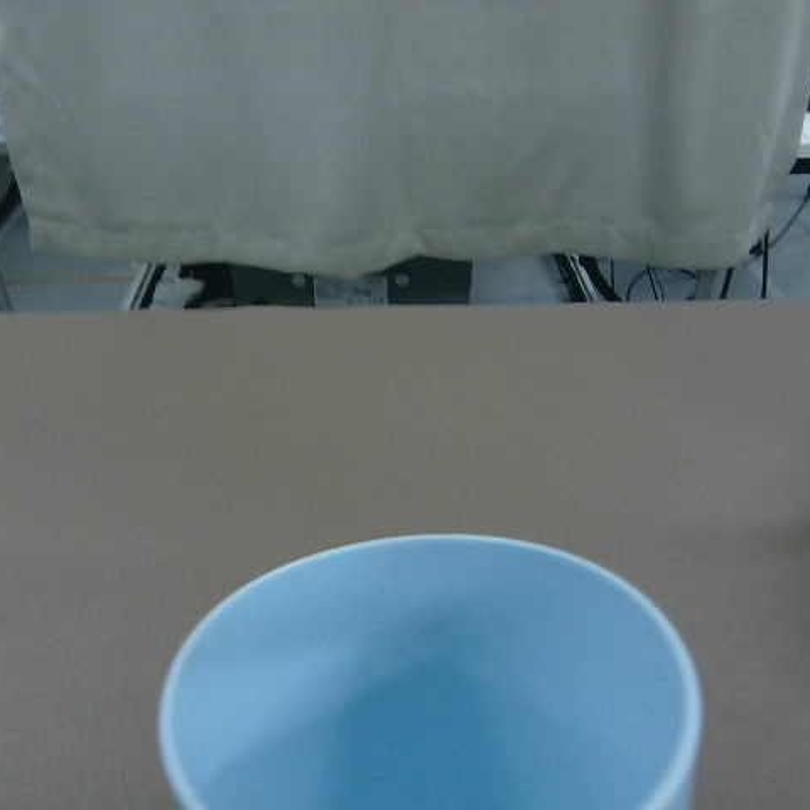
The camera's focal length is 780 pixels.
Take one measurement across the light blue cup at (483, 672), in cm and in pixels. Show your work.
Actual size: about 9.4 cm
Endpoints: (169, 672), (694, 672)
Size in pixels = 694 - 169 = 525 px
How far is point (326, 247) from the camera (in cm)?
113.6
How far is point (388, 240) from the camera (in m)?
1.15
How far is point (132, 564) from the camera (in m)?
0.36
